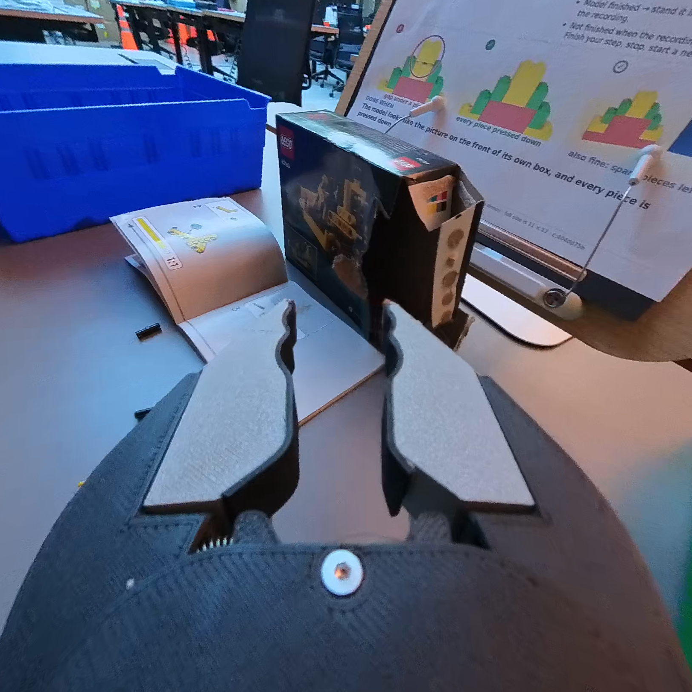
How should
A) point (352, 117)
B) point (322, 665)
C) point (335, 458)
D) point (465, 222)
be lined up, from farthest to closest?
point (352, 117), point (335, 458), point (465, 222), point (322, 665)

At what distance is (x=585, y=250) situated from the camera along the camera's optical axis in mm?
208

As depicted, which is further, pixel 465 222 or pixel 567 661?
pixel 465 222

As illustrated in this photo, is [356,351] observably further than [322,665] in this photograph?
Yes

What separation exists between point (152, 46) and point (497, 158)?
22.091 ft

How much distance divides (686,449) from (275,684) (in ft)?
0.966

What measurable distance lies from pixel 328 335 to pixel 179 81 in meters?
0.479

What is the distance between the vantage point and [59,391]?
0.663 feet

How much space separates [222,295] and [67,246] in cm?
17.2

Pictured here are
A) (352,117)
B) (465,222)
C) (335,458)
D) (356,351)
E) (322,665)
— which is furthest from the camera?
(352,117)

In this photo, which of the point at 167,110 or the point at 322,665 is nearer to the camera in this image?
the point at 322,665

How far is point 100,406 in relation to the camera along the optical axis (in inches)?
7.83

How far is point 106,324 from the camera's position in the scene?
0.245m

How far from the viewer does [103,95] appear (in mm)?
423

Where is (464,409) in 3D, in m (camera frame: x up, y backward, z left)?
(-0.015, -0.084, -0.028)

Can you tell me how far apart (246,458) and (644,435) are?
0.272 m

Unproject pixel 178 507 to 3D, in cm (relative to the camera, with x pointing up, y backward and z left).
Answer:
(-2.9, -6.2, 3.0)

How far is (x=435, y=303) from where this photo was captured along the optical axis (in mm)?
199

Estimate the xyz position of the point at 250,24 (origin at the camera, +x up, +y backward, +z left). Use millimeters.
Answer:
(1316, -1355, 390)

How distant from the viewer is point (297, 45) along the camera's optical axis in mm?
1196

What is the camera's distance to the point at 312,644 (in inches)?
1.74

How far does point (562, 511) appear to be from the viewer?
64 millimetres

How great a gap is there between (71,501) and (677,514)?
0.274 m
